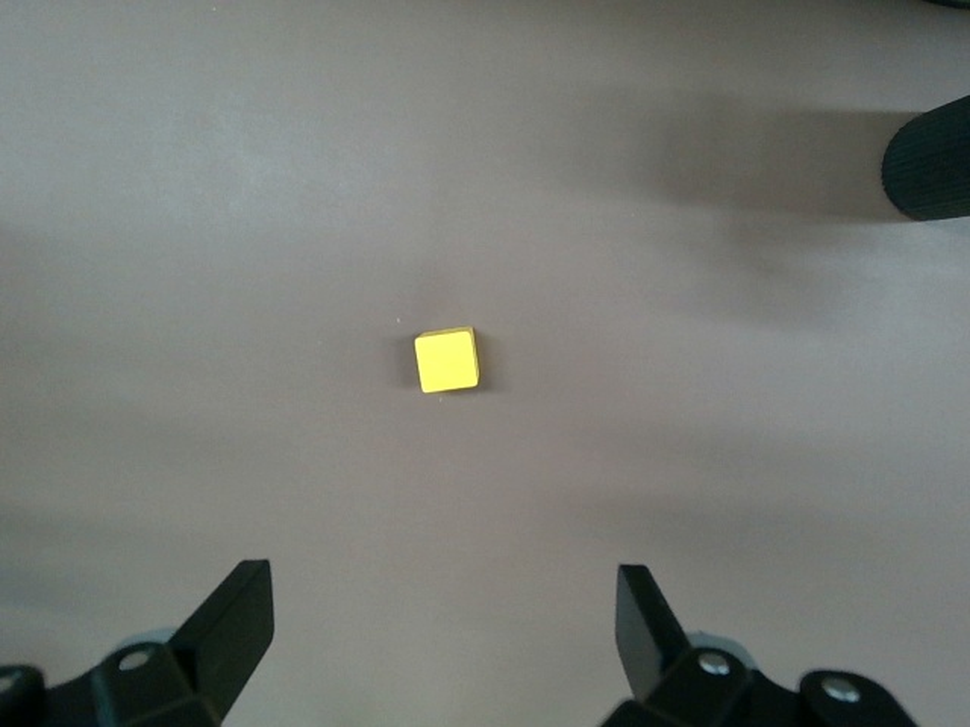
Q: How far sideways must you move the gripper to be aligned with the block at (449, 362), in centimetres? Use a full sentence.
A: Relative to the jaws, the side-to-side position of the block at (449, 362) is 2.0 centimetres to the left.
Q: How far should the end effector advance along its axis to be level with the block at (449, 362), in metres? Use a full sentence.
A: The forward distance from the fingertips along the gripper's pointing direction to the block at (449, 362) is 0.353 metres.
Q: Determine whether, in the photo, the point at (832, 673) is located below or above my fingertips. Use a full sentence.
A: The point at (832, 673) appears below the fingertips in the photo.
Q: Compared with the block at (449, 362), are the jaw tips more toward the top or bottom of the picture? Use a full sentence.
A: The jaw tips are closer to the bottom edge than the block at (449, 362).
